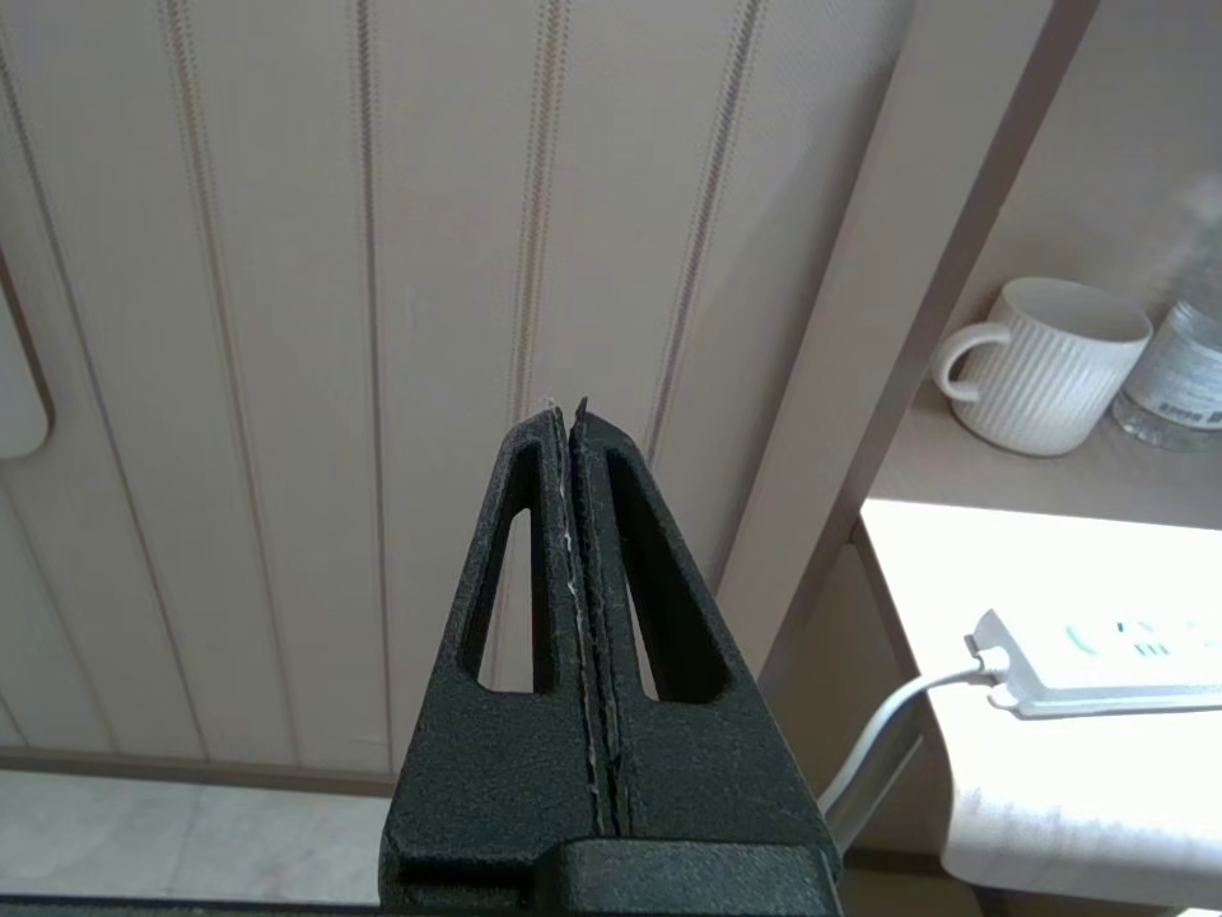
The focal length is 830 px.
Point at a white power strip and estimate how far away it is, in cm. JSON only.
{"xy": [1099, 664], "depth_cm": 41.7}
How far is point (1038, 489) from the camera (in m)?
0.540
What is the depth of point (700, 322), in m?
0.602
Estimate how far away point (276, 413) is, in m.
0.666
